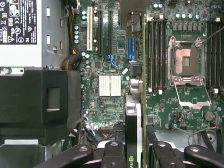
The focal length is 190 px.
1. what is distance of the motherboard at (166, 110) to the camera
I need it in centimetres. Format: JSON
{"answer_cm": 38.6}
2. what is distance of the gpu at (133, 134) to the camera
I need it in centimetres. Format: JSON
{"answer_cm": 12.9}
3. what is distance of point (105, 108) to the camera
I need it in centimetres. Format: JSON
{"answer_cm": 38.7}
